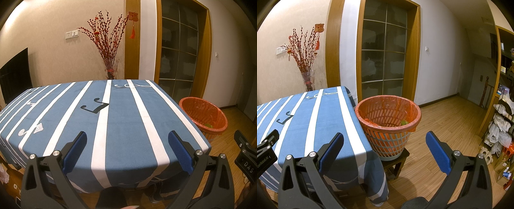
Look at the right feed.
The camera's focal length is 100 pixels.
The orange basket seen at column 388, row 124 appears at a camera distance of 60.5 cm.
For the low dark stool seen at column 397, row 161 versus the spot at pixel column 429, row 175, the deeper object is the spot at pixel column 429, row 175.
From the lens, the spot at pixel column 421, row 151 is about 103.6 cm away.
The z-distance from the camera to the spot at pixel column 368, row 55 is 137.2 cm.
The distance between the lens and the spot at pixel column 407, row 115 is 51.5 cm.
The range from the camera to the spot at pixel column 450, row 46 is 184.5 cm.
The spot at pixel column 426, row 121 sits 161.4 cm from the camera.
